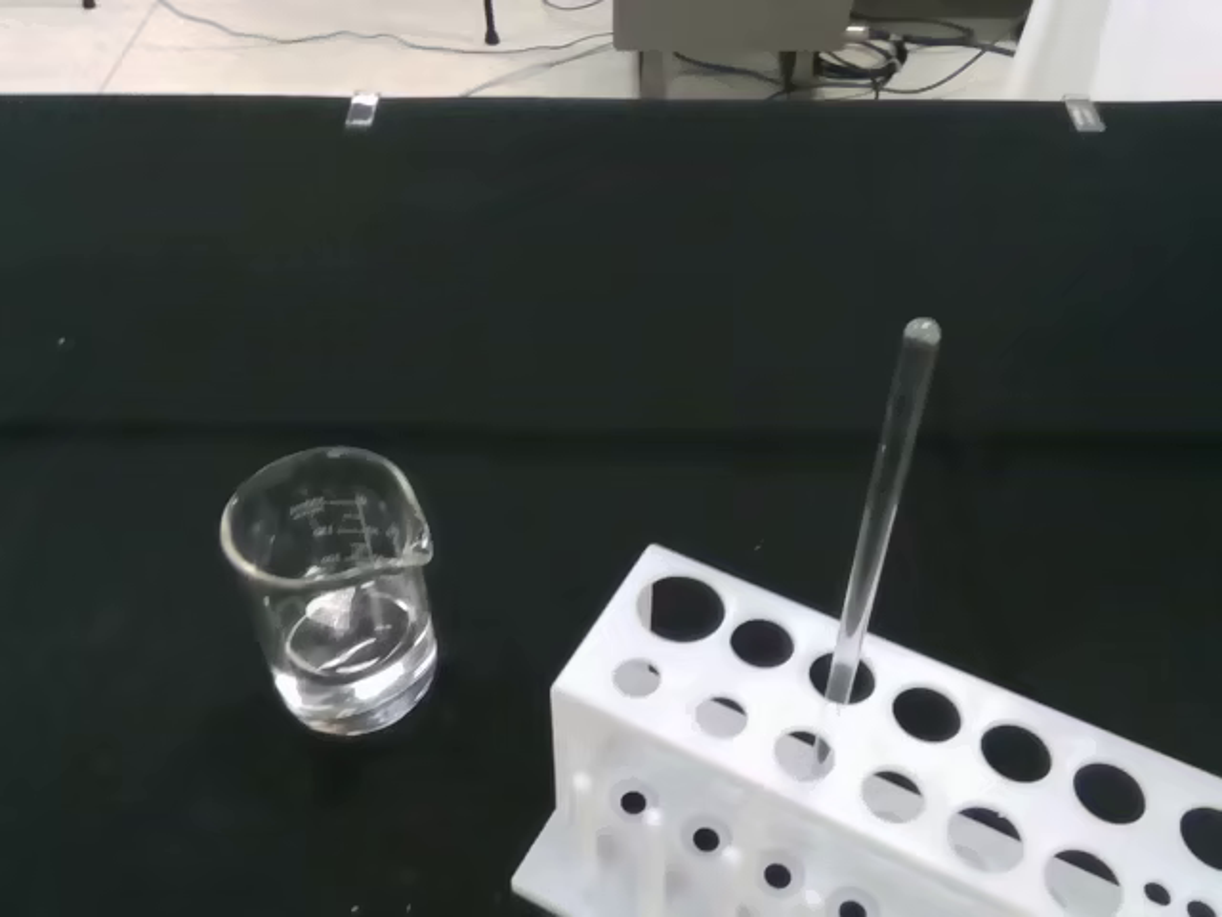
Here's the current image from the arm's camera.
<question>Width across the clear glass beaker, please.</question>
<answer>Approx. 7 cm</answer>
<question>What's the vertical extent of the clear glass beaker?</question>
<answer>Approx. 10 cm</answer>
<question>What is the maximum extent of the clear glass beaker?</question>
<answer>Approx. 11 cm</answer>
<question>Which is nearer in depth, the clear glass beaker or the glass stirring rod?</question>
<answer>The glass stirring rod</answer>
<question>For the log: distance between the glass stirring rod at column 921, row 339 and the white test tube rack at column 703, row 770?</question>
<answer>Approx. 17 cm</answer>
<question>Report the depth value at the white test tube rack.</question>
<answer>Approx. 37 cm</answer>
